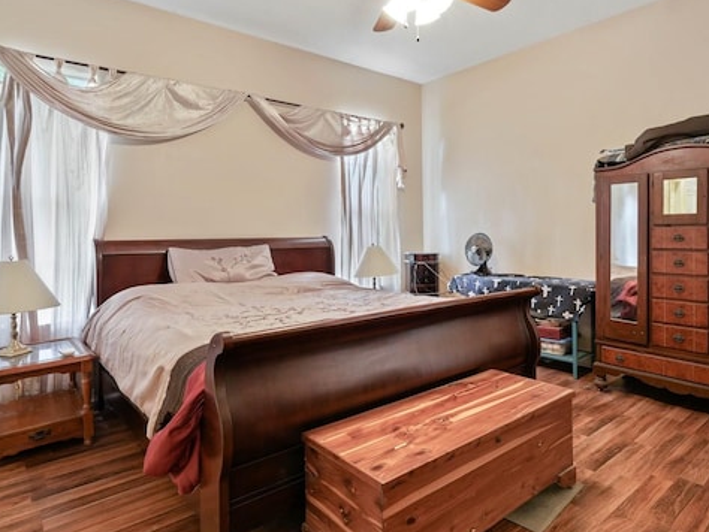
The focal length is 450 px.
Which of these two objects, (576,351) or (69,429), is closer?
(69,429)

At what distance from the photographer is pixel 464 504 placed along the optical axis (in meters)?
1.59

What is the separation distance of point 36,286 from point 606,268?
3583 millimetres

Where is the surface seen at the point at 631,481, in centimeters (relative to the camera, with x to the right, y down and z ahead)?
(126, 97, 212)

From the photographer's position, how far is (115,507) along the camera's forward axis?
2022 mm

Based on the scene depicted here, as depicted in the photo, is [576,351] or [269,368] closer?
[269,368]

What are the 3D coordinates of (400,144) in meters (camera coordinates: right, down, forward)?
(0.50, -1.33, 4.81)

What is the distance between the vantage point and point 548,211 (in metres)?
4.05

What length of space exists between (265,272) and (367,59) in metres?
2.34

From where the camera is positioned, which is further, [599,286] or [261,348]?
[599,286]

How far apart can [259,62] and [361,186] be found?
1496mm

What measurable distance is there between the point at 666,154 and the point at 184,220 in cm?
339

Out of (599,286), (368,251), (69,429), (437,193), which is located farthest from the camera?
(437,193)

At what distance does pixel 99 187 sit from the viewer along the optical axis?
3.09m

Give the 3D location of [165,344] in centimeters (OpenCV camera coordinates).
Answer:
(-81, 33, 199)

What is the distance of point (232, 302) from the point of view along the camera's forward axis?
2.82m

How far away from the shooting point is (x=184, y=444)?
1596mm

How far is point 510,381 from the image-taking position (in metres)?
2.14

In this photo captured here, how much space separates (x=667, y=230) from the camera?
9.36 ft

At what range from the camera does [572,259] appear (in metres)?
3.93

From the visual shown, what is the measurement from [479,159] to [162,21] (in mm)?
3119

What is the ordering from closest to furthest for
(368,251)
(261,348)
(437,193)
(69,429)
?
(261,348), (69,429), (368,251), (437,193)

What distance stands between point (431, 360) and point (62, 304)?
2.44 metres
